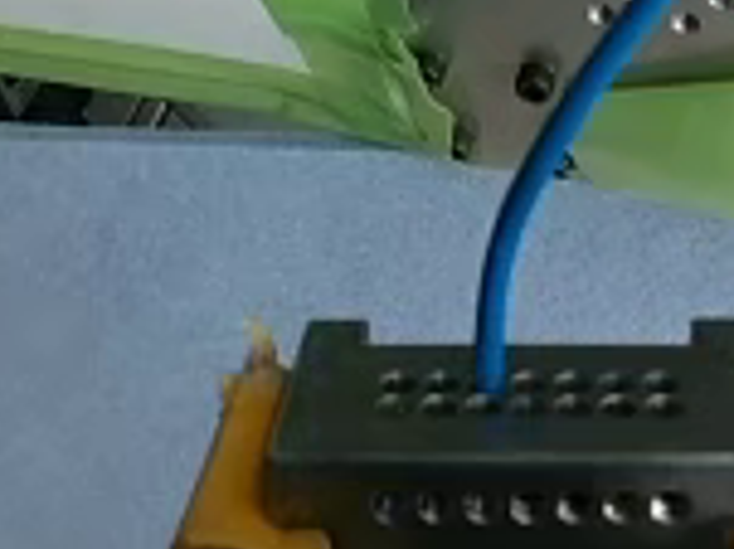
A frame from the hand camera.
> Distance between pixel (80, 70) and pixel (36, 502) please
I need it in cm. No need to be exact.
I'd say 24cm.
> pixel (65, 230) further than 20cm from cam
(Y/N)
Y
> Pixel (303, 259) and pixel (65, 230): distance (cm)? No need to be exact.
Straight line: 8cm.
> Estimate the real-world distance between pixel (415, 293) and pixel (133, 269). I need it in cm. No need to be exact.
approx 10cm
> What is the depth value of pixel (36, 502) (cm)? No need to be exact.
It's roughly 62cm from the lens.
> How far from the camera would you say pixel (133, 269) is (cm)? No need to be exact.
It's roughly 50cm from the lens.
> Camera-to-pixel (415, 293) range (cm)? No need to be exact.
47cm, roughly.
